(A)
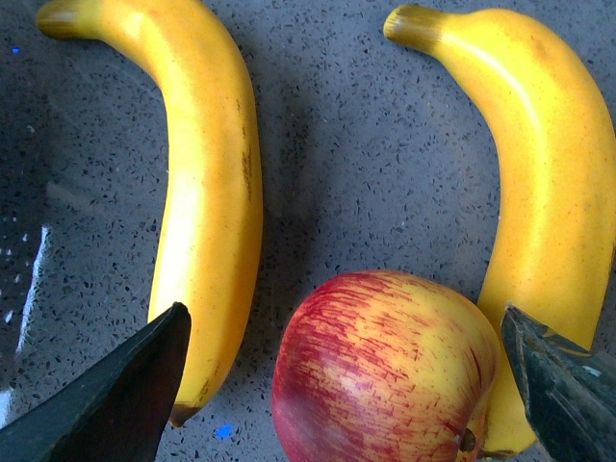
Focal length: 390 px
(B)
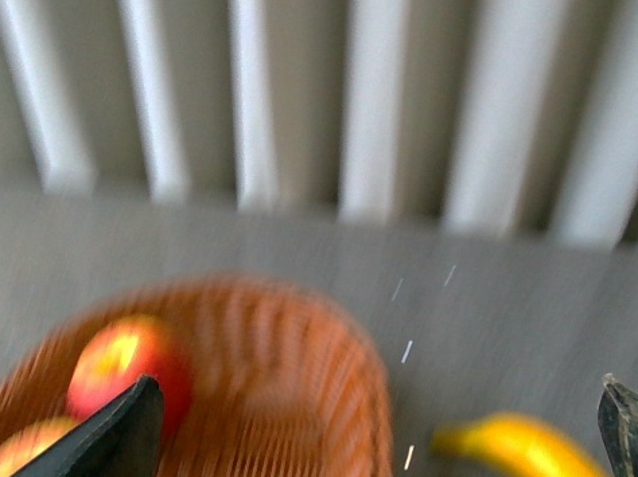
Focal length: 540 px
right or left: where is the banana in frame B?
right

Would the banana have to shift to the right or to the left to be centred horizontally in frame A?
right

